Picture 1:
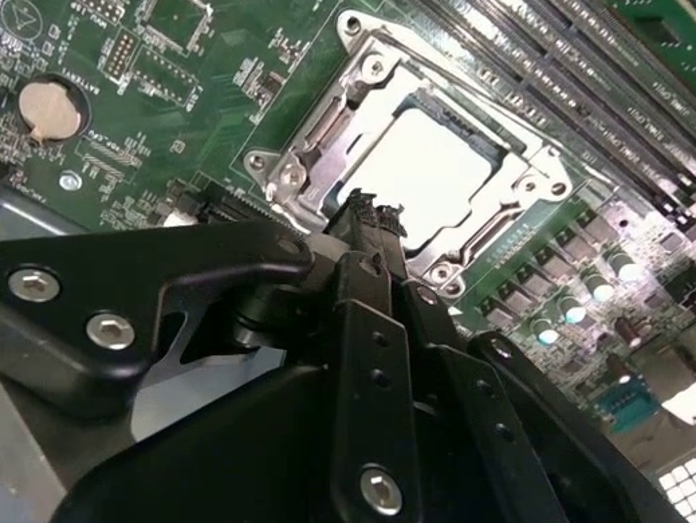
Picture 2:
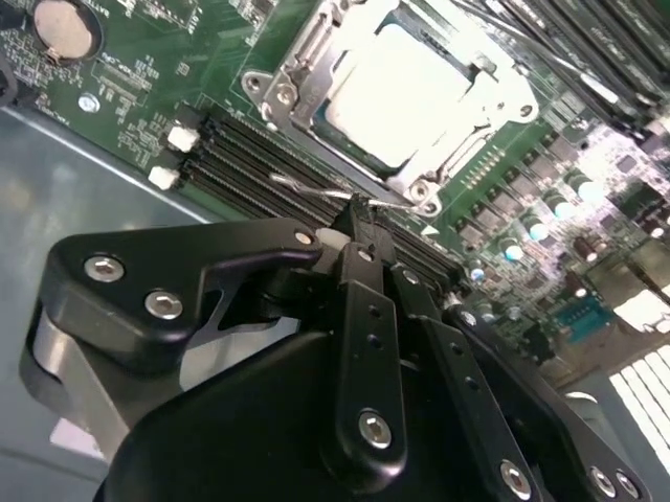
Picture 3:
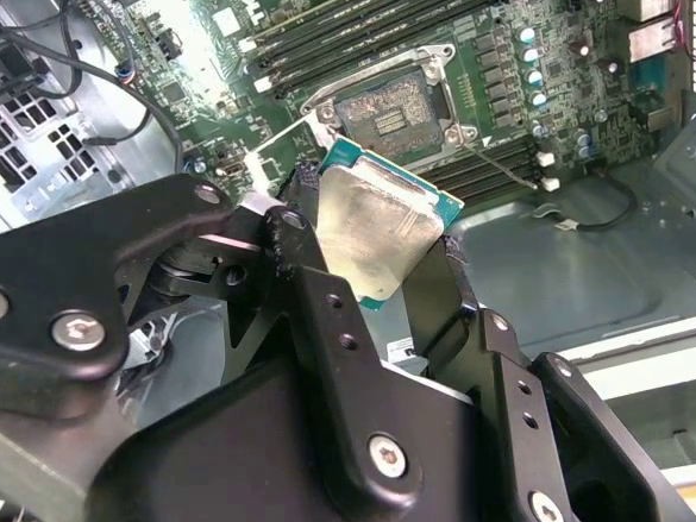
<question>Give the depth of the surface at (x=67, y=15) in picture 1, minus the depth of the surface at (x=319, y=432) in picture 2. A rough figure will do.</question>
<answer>0.10 m</answer>
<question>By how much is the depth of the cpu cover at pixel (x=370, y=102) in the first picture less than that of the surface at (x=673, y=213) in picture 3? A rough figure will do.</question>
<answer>0.10 m</answer>
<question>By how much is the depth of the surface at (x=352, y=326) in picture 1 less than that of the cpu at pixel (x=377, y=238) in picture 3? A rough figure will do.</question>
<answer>0.05 m</answer>
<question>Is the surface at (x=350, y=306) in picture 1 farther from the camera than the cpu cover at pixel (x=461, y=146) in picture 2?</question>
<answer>no</answer>
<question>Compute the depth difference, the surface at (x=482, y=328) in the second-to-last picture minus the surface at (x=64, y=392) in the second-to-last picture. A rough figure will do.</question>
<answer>0.04 m</answer>
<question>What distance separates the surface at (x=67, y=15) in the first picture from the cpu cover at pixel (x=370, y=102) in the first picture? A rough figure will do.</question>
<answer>0.10 m</answer>
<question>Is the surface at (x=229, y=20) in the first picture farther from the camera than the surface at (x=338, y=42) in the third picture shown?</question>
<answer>no</answer>
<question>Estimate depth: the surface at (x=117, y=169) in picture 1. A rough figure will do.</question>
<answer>0.19 m</answer>
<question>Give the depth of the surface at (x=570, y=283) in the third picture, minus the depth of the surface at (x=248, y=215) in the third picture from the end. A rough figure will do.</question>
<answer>0.08 m</answer>
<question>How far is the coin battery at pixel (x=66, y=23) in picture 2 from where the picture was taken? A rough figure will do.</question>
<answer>0.15 m</answer>
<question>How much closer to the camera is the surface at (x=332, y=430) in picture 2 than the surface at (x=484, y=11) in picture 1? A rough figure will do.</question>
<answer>0.10 m</answer>
